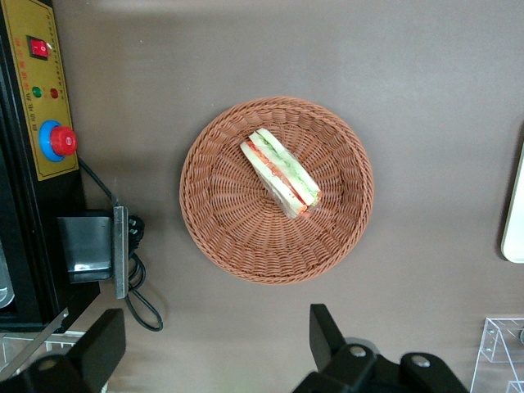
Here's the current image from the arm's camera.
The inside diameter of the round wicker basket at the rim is 272 mm.
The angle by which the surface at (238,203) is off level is 3°.
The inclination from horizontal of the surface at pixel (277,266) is 54°.
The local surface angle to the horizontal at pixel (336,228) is 54°.
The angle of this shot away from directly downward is 15°.
